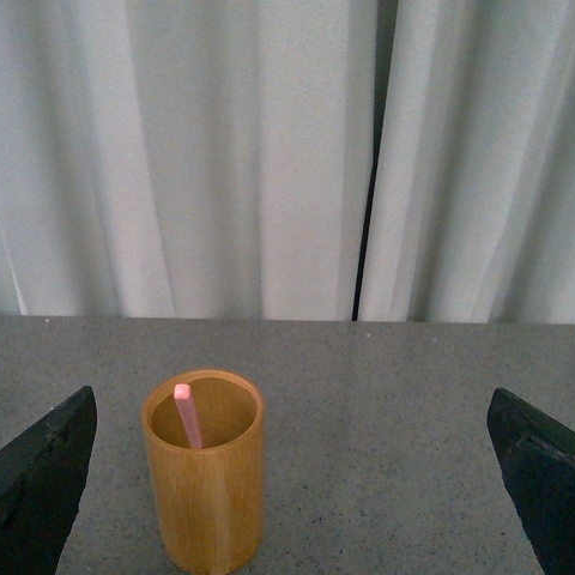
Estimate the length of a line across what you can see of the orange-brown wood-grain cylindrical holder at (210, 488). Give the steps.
Physical span ≈ 7.3 cm
Edge pixels: (151, 471), (262, 471)
Span in the image = 262 - 151 = 111 px
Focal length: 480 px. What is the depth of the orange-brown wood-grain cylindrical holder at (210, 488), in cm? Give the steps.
Distance from the camera = focal length · physical span / span in the image = 480 · 7.3 / 111 = 31.6 cm
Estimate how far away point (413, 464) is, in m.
0.431
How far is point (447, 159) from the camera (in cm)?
56.4
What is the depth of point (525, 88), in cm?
48.5
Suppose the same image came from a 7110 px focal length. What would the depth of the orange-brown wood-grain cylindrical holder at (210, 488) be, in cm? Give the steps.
Distance from the camera = focal length · physical span / span in the image = 7110 · 7.3 / 111 = 467.6 cm
